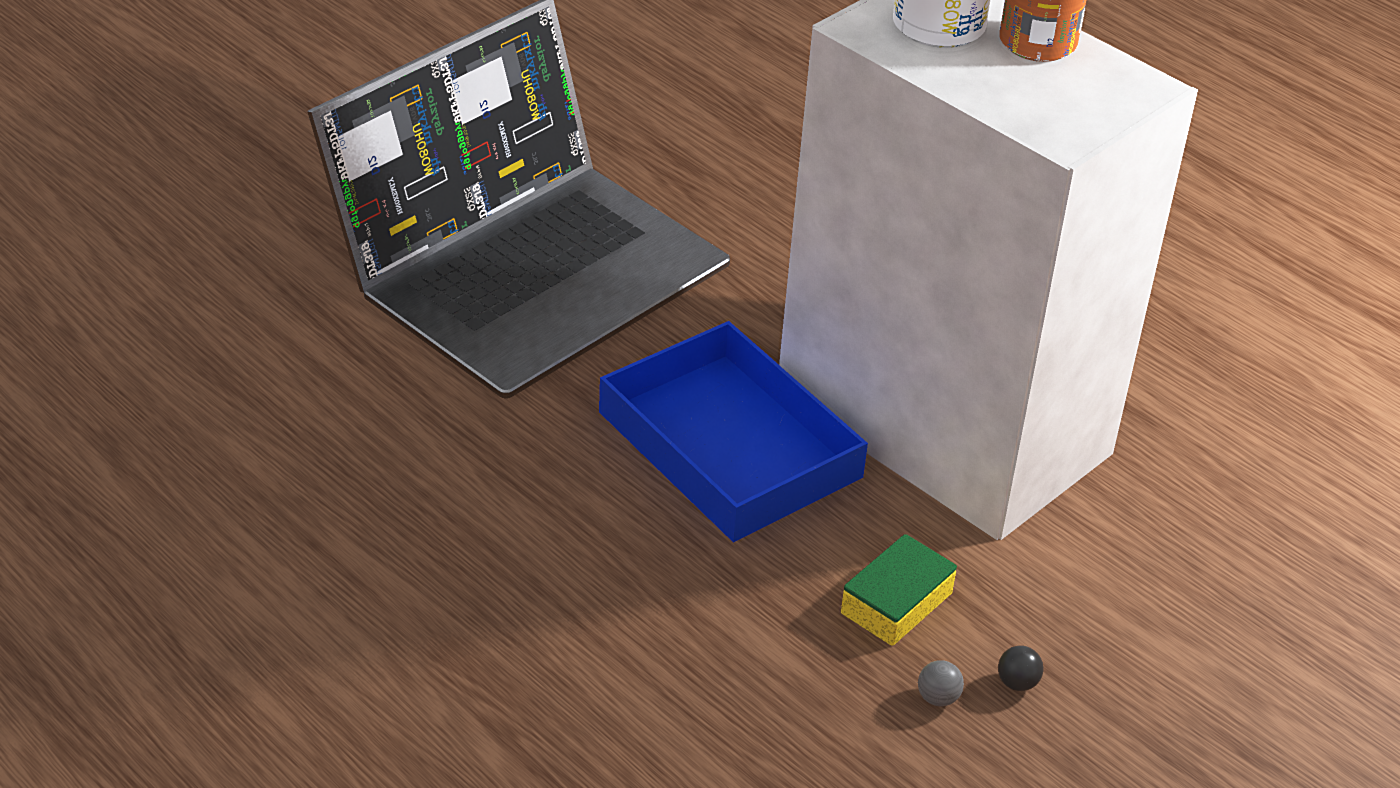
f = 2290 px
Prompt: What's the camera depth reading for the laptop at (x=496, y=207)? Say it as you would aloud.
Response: Nine feet

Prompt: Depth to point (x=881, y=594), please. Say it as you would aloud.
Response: Seven feet

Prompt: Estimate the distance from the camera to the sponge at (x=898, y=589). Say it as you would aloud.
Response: Seven feet

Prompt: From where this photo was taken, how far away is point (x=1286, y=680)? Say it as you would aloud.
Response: Seven feet

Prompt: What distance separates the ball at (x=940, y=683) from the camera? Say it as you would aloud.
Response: Seven feet

